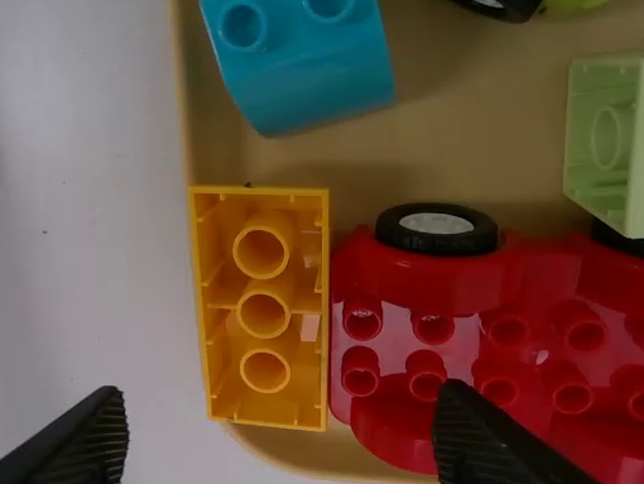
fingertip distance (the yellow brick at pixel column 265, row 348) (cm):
2.9
